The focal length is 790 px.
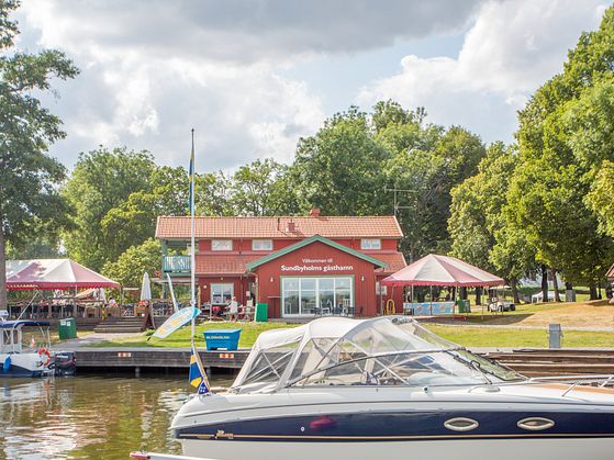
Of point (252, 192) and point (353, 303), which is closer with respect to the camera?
point (353, 303)

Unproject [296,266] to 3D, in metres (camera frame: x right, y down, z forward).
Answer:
(-0.59, 1.96, 42.43)

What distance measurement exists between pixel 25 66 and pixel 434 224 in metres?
39.3

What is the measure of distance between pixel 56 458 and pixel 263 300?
27464 millimetres

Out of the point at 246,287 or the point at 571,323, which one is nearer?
the point at 571,323

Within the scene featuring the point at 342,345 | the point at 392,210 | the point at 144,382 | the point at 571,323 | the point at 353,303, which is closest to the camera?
the point at 342,345

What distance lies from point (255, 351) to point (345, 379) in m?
1.80

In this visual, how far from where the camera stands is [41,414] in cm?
2019

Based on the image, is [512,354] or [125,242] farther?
[125,242]

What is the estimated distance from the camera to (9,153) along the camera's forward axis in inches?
1693

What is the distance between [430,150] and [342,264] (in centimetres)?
3789

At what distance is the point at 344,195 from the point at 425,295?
11903mm

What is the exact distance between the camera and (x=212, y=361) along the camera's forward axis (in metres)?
27.5

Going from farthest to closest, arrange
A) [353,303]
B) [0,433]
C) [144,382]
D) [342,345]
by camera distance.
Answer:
[353,303] > [144,382] > [0,433] > [342,345]

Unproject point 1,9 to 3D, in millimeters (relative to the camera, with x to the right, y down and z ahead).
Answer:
(-16742, -12118, 43746)

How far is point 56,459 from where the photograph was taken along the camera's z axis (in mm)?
14658

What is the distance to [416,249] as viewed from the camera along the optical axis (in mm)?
68689

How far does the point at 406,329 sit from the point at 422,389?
1445 mm

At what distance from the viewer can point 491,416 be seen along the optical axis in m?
9.92

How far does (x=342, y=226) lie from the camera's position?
50232 mm

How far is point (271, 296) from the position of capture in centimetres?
4222

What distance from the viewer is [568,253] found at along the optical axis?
41.9 metres

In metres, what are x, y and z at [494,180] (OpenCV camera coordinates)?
(13.86, -3.65, 57.46)
